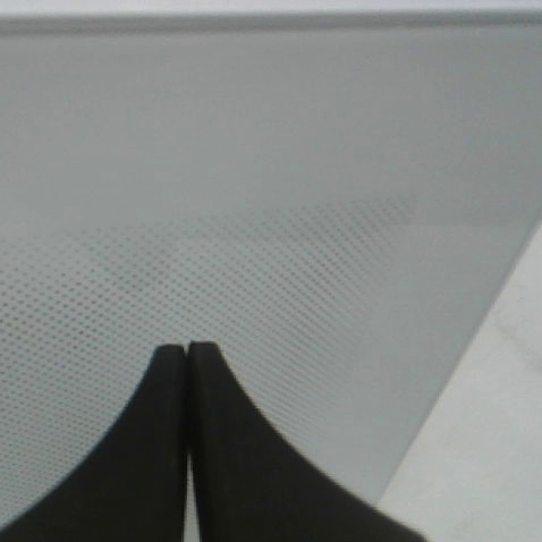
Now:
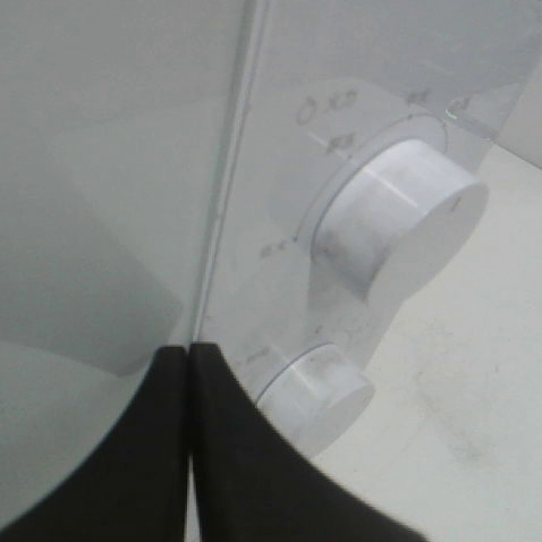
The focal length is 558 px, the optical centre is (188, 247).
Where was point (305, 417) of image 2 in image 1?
[412, 257]
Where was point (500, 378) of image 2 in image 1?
out of view
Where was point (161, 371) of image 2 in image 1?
on the gripper
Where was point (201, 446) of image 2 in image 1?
on the gripper
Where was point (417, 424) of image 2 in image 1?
[491, 341]
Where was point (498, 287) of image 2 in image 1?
out of view
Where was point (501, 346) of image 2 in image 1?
out of view
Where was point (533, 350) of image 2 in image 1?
out of view
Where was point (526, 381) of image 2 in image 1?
out of view
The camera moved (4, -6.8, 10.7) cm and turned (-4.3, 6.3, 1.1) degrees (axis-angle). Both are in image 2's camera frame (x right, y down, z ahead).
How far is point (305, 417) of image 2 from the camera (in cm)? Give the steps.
In image 1: (412, 257)
Lens distortion: small
Without the rotation = (412, 257) rotated by (4.3, -6.3, -1.1) degrees = (344, 212)
Parallax in y = 212 - 417 = -205 px
Pixels from centre = 212 - 247 = -35 px
Depth = (focal length × move down - pixels from centre × move ahead) / parallax = (558 × (-6.8) - (-35) × 10.7) / (-205) = (-3794.4 - (-374.5)) / (-205) = -3419.9 / (-205) = 16.7 cm
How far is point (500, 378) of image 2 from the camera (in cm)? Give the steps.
In image 1: out of view, so can't triangulate
Estimated depth ≈ 35.0 cm
